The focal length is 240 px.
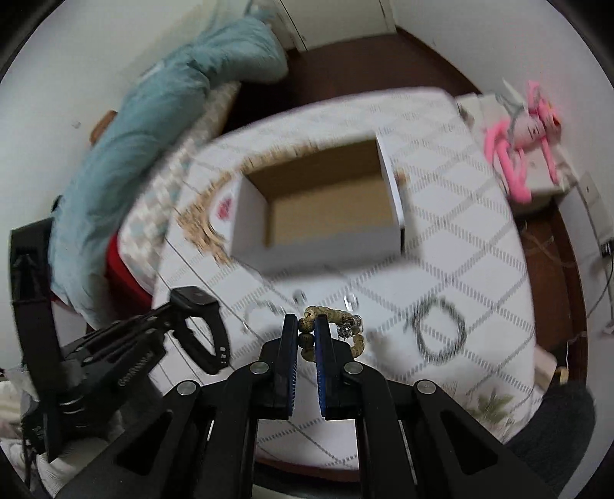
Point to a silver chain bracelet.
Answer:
(439, 330)

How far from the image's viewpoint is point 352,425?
0.199 metres

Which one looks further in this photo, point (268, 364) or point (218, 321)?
point (218, 321)

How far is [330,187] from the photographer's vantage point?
0.305 meters

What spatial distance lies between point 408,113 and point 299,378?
42.1cm

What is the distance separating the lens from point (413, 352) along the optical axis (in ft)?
0.678

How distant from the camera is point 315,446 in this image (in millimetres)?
201

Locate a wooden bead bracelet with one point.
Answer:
[334,326]

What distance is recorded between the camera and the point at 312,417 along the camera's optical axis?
21.6 centimetres

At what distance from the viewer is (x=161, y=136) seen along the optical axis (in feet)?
1.487

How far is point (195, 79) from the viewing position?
489 mm

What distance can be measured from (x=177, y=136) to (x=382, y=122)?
530 millimetres

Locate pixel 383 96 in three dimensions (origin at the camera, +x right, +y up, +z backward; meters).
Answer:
(0.143, 0.302, -0.343)

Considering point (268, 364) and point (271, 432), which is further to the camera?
point (271, 432)

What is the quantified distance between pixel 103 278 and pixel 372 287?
0.594 meters

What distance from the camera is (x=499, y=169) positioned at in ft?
1.437

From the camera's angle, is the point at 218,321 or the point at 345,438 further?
the point at 345,438

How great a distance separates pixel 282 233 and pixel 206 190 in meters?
0.215

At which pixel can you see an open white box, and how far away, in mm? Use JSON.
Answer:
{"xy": [319, 246], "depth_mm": 226}

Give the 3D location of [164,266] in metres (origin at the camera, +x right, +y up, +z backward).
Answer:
(-0.263, -0.011, -0.385)
